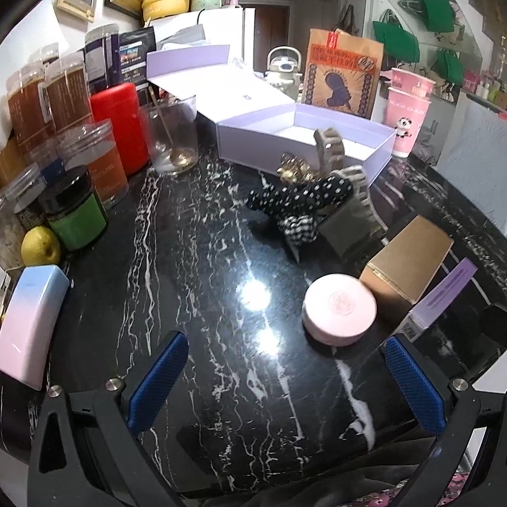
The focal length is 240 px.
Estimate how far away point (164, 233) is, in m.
0.224
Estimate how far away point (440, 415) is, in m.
0.053
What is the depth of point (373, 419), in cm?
12.3
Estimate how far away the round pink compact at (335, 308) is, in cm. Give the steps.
Real span ≈ 4.9 cm
Edge pixels: (310, 285), (363, 334)
Span in pixels = √((363 - 310)² + (334 - 285)²) = 72 px
Depth = focal length × real span / span in pixels = 240 × 4.9 / 72 = 16.3 cm
